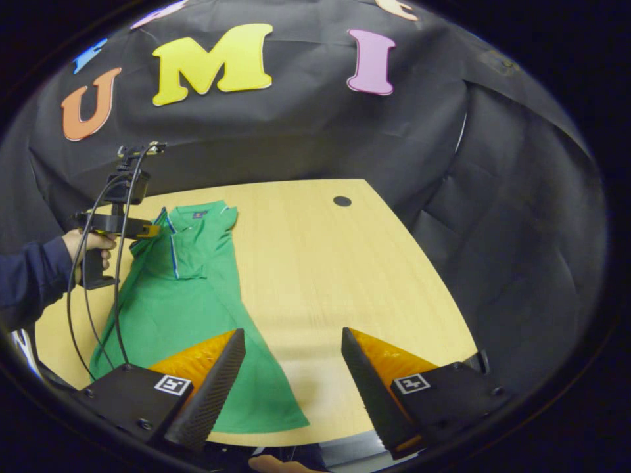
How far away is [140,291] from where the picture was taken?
0.29m

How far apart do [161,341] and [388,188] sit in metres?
0.86

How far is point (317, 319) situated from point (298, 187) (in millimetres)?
483

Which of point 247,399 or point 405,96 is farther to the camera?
point 405,96

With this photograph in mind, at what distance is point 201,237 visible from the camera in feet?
1.43

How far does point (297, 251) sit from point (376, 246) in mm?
181

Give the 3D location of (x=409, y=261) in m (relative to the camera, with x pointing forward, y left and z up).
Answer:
(0.435, -0.210, -0.061)

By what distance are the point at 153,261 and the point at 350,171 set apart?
0.67 m

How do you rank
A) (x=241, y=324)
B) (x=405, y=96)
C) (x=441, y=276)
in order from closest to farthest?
(x=241, y=324) → (x=405, y=96) → (x=441, y=276)

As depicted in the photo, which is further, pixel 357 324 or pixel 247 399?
pixel 357 324

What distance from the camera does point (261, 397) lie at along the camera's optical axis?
196 mm

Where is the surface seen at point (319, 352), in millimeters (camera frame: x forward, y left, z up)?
(267, -10, -191)

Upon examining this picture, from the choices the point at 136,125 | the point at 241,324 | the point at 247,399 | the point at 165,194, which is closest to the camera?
the point at 247,399

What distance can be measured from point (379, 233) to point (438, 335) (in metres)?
0.30

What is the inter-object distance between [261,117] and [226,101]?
0.387 ft

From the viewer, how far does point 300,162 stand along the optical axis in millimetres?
648

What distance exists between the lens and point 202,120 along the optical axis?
455 millimetres

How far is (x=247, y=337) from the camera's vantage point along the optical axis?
270 millimetres

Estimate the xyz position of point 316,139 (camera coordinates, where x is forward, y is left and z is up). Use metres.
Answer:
(0.593, -0.011, 0.338)

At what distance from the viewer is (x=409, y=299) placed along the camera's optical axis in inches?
13.95

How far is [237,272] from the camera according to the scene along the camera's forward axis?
0.37 meters

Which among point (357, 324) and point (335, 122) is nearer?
point (357, 324)

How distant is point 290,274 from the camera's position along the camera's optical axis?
1.262ft
